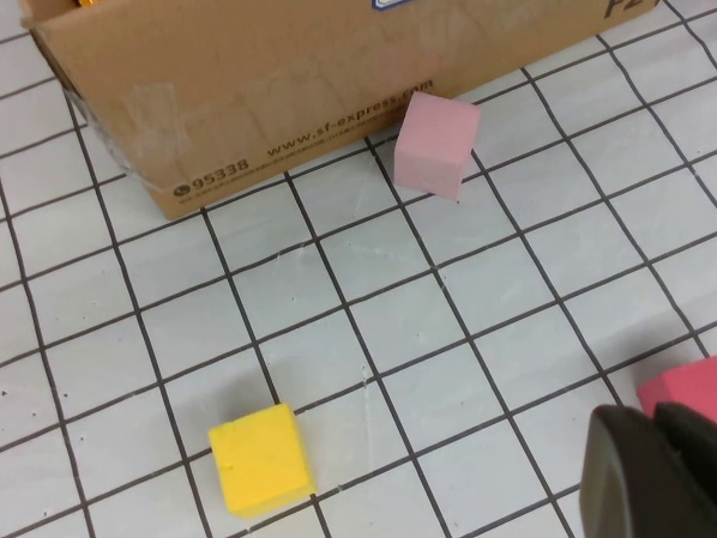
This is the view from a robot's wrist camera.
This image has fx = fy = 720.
Can you tell me whether the point at x=202, y=109 or the point at x=116, y=339 is closer to the camera?
Options: the point at x=202, y=109 | the point at x=116, y=339
-> the point at x=202, y=109
The point at x=202, y=109 and the point at x=109, y=170: distance?
Options: 19 cm | 12 cm
-> 12 cm
What is the true 3D distance from the point at x=116, y=339 to the point at x=576, y=489?
Options: 23 cm | 14 cm
-> 23 cm
Estimate depth: the point at x=576, y=489.
Options: 33 cm | 19 cm
-> 33 cm
Given the point at x=259, y=397 and the point at x=109, y=170, return the one farther from the camera.
Options: the point at x=259, y=397 | the point at x=109, y=170
-> the point at x=109, y=170
Along the viewing direction, how far away is the point at x=561, y=449?
Options: 34 cm | 9 cm | 18 cm | 5 cm
-> 34 cm
Estimate depth: the point at x=510, y=235.
Options: 124 cm | 21 cm | 38 cm | 69 cm
-> 38 cm
